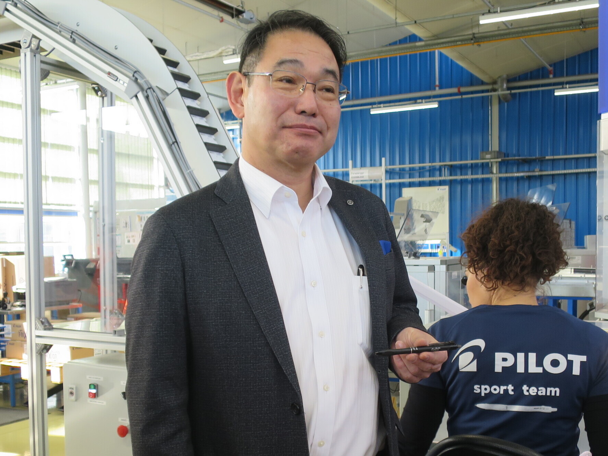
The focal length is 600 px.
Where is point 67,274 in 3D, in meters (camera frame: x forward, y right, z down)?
(3.23, -1.24, 0.24)

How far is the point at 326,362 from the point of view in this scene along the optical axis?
3.46 feet

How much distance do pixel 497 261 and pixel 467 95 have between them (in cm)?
1200

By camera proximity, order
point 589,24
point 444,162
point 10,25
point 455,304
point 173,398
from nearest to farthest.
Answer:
point 173,398 < point 455,304 < point 10,25 < point 589,24 < point 444,162

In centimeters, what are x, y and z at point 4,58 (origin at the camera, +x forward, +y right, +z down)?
(335, -162, -92)

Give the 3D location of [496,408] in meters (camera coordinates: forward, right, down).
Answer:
(1.44, 0.47, 0.44)

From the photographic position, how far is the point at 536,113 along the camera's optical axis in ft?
40.1

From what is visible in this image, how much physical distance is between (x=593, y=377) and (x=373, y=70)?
522 inches

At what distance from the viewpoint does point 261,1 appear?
33.1 feet

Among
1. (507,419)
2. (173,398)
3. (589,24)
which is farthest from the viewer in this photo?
(589,24)

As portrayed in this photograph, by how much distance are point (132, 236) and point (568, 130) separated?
1088 centimetres

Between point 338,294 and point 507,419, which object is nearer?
point 338,294

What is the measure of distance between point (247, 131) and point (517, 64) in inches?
467

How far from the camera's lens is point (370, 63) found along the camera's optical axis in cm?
1406

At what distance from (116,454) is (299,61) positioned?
6.74 feet

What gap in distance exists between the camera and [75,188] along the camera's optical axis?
10.3 feet

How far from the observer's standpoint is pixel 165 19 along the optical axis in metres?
10.5

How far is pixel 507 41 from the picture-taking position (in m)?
10.3

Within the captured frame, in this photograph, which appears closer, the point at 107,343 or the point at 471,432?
the point at 471,432

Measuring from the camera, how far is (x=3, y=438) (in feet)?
14.5

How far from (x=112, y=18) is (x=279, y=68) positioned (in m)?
2.18

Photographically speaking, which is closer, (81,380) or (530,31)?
(81,380)

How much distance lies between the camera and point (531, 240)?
1.58 m
